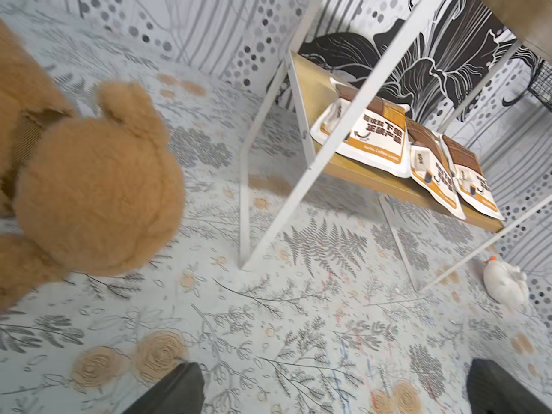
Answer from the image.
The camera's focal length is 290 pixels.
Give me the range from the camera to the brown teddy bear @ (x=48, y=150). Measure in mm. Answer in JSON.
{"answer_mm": 229}
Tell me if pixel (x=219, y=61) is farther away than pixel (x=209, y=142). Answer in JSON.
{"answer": true}
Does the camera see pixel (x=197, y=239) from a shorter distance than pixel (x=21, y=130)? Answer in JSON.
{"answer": false}
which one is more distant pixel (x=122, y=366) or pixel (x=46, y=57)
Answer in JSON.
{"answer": "pixel (x=46, y=57)"}
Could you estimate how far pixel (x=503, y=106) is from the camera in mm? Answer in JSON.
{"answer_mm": 679}
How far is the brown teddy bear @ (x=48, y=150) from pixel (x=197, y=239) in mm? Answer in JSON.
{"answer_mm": 147}
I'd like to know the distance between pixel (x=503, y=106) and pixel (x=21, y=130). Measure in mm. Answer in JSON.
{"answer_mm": 922}
